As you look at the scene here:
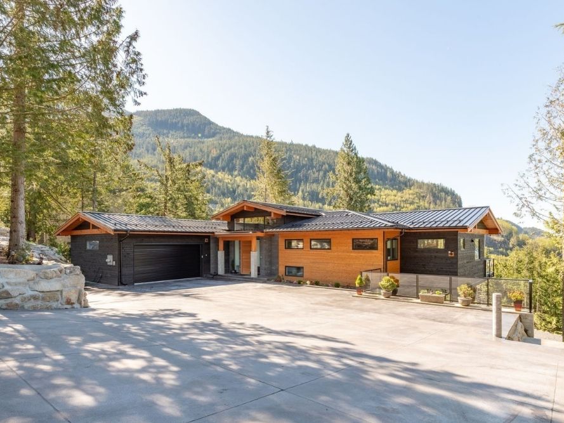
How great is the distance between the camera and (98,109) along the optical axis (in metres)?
11.7

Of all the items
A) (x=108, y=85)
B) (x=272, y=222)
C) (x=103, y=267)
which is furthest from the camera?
(x=272, y=222)

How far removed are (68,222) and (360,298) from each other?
16.7 meters

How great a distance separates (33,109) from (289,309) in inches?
394

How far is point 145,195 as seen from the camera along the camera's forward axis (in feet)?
115

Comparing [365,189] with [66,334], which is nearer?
[66,334]

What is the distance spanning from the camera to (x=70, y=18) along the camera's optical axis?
9.85 meters

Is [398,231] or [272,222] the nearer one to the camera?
[398,231]

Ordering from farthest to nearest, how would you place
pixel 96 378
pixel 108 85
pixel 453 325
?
1. pixel 108 85
2. pixel 453 325
3. pixel 96 378

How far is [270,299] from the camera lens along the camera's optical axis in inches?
526

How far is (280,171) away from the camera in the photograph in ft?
130

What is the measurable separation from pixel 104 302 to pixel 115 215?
9.32m

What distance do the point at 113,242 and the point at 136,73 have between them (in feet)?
30.2

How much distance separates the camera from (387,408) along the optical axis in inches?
155

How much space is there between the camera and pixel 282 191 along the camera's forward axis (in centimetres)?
3901

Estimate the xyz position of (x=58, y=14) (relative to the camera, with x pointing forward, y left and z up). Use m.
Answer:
(9.79, 6.31, 5.55)

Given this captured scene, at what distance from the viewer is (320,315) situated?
10.2m

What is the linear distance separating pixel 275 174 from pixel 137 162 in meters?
14.6

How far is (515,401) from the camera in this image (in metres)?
4.41

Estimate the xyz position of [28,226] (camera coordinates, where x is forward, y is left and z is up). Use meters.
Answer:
(26.36, 19.28, -1.16)

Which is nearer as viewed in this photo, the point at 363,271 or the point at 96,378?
the point at 96,378

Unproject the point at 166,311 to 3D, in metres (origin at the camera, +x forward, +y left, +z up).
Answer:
(10.25, 3.40, -2.93)

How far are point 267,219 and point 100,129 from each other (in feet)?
41.8
